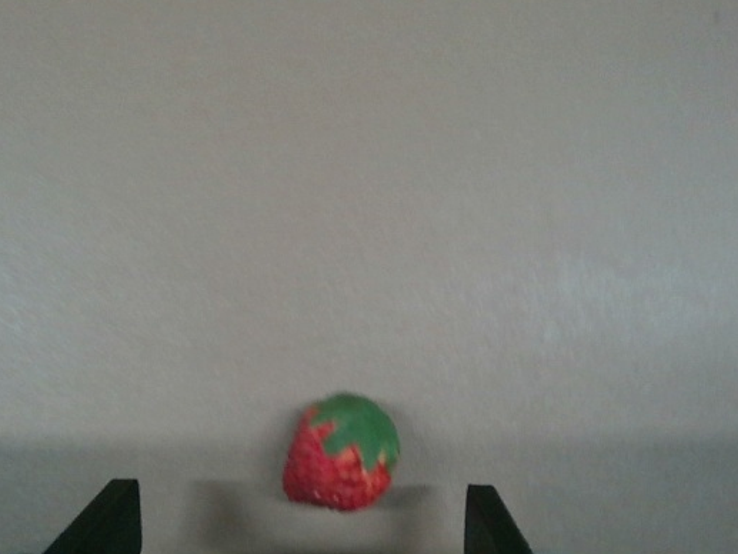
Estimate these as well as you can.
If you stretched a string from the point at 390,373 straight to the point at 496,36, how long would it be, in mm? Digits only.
125
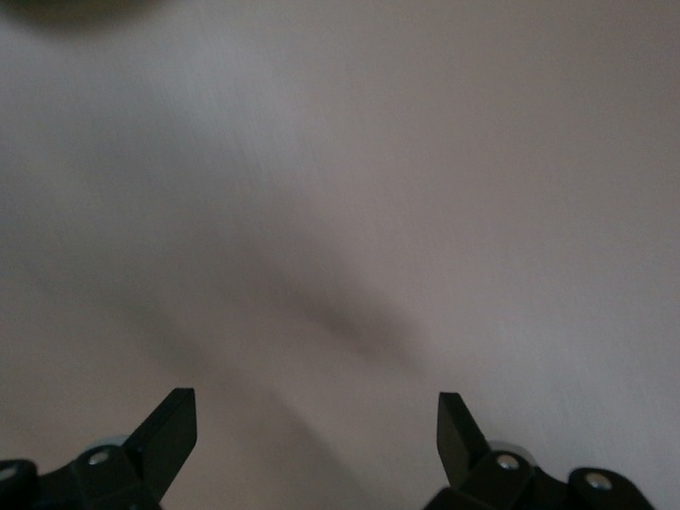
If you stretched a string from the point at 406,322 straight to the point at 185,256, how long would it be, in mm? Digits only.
119
